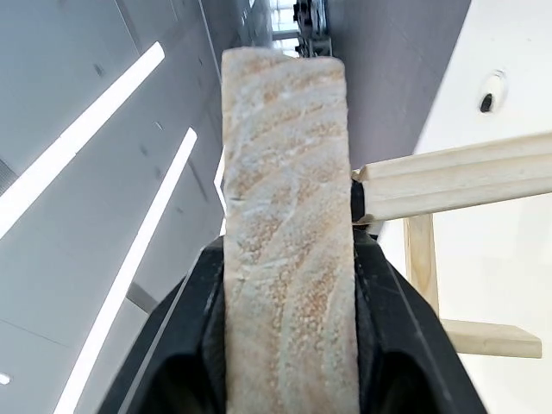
(1) Compute the depth of the spot at (521, 41) in camera coordinates. No need to be exact.
Solution: 273 mm
(2) Is the spot at (310, 241) more distant from the camera than 100 mm?
Solution: No
(3) For the spot at (518, 252) and the spot at (247, 235), which is farther from the camera?
Solution: The spot at (518, 252)
(4) Would you say the spot at (523, 249) or the spot at (338, 203) is farther from the camera?
Solution: The spot at (523, 249)
(5) Distance of the spot at (523, 56) from camera < 200 mm?
Solution: No
